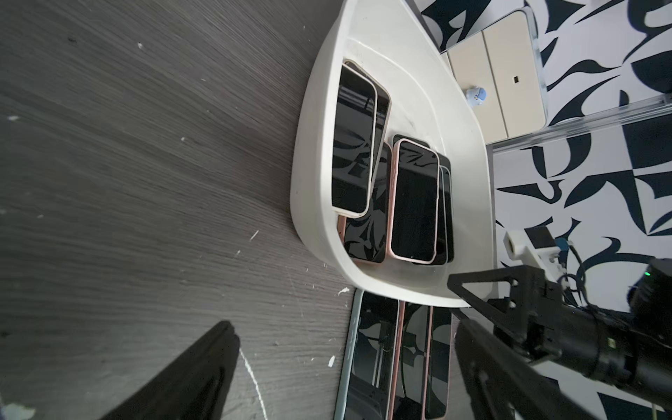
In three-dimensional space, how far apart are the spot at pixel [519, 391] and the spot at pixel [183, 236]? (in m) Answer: The distance is about 0.179m.
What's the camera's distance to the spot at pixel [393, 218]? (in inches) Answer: The depth is 11.5in.
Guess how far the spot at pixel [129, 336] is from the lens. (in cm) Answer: 13.1cm.
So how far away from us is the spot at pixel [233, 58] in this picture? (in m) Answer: About 0.191m.
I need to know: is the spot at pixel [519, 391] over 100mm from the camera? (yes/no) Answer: no
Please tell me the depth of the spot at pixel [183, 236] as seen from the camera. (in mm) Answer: Looks like 153mm.
